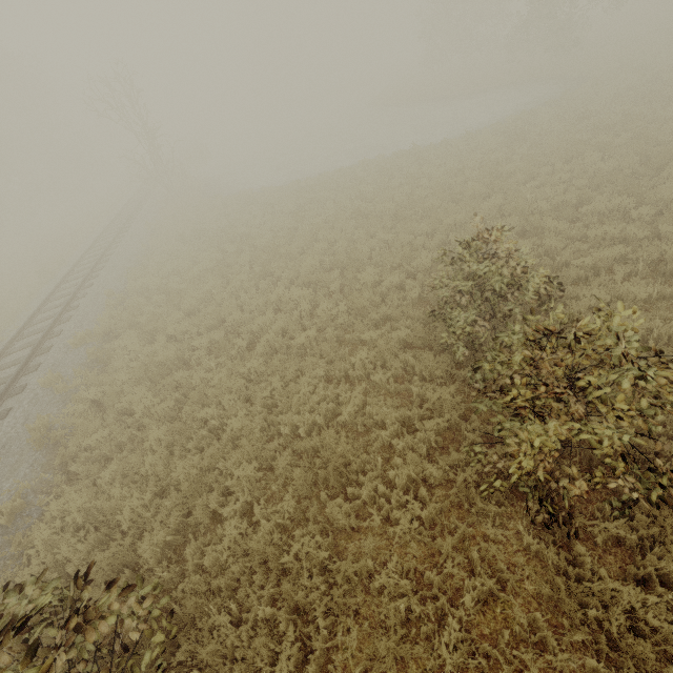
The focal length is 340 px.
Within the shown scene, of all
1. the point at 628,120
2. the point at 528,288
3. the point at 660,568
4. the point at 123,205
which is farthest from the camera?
the point at 123,205

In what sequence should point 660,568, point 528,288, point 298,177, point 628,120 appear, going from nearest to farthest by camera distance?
point 660,568 < point 528,288 < point 628,120 < point 298,177

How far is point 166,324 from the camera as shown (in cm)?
1117

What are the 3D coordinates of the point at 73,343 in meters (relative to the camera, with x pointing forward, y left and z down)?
(11.20, 8.76, 0.23)

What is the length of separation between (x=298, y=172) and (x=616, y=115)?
17.9 meters

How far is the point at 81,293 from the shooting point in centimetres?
1459

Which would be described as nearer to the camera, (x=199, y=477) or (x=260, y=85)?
(x=199, y=477)

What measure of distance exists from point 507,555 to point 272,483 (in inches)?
151

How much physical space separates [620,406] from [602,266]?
5437 mm

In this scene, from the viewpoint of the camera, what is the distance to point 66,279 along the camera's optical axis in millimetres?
16812

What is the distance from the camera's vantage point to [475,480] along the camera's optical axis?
478 cm

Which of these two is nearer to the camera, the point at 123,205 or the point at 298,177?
the point at 298,177

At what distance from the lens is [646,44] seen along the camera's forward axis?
22.1 meters

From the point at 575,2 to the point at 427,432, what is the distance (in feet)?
105

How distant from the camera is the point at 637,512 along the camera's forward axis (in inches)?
165

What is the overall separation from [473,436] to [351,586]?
2.84m

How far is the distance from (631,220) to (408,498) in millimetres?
9645

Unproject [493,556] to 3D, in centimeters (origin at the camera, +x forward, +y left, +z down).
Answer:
(448, -209, 293)

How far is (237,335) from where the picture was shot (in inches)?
392

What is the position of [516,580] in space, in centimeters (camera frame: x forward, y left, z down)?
(423, -227, 308)

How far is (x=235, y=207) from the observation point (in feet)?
65.3

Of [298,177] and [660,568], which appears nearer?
[660,568]

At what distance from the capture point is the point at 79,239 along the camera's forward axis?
79.3 ft
